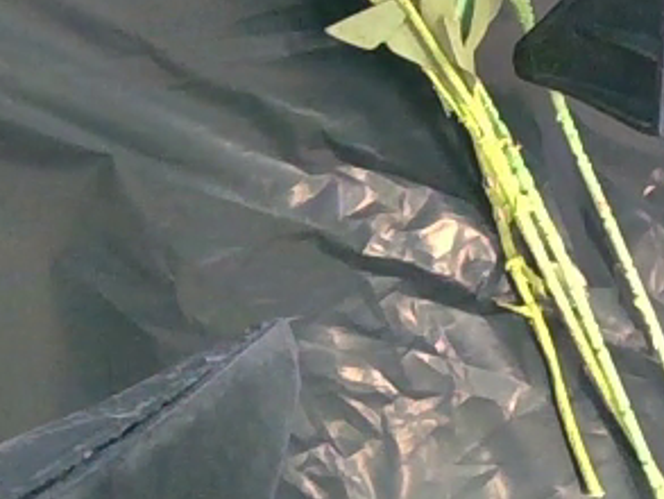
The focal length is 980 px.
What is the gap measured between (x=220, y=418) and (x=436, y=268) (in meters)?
0.244

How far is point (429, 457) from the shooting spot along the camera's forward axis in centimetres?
35.3

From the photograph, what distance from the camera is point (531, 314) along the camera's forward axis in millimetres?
370

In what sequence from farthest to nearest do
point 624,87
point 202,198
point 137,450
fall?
point 202,198 > point 624,87 > point 137,450

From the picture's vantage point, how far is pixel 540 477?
1.188 feet

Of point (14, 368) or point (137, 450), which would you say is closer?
point (137, 450)

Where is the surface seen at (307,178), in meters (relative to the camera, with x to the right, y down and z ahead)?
(-0.007, -0.025, 0.359)

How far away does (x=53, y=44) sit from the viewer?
344 millimetres

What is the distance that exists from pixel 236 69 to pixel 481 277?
0.115 meters

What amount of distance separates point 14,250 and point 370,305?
113 mm

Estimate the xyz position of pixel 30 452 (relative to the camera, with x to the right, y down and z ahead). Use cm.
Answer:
(-2.8, 1.9, 10.4)

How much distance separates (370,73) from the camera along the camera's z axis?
0.371 m

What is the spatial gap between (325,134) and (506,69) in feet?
0.267

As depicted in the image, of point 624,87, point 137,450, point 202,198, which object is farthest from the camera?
point 202,198

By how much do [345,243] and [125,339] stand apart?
0.078 metres

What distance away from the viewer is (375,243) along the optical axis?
36.1cm

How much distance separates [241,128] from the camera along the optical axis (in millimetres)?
355

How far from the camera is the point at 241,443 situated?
0.134 metres

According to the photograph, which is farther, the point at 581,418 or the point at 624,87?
the point at 581,418

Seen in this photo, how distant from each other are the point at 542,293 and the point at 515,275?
0.52 inches

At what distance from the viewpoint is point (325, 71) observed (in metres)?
0.367

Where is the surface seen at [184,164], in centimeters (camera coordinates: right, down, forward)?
(-4.7, -2.9, 34.8)

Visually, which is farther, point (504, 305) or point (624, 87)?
point (504, 305)
